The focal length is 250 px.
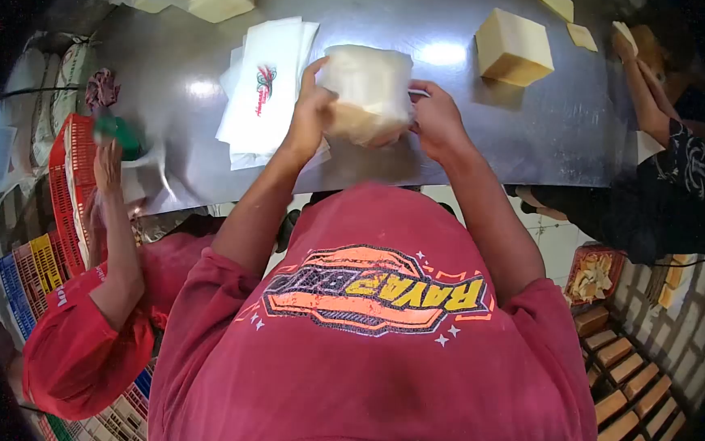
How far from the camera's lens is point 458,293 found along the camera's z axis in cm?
19.4

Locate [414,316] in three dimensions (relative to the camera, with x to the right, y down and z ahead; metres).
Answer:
(0.048, 0.075, 0.180)

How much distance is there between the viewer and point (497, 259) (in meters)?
0.25

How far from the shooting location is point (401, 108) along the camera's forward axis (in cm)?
31.4

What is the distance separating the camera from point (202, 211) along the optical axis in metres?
1.33

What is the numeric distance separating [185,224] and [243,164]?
0.52 m

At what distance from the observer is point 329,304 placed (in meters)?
0.18

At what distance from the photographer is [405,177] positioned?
1.596 ft

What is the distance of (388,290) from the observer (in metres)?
0.20

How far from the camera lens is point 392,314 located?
0.595 feet

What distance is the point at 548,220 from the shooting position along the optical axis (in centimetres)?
121.2

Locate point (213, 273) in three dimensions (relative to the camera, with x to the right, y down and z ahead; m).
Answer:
(-0.170, 0.063, 0.265)

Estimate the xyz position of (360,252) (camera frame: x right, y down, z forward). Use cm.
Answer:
(0.7, 2.9, 22.6)
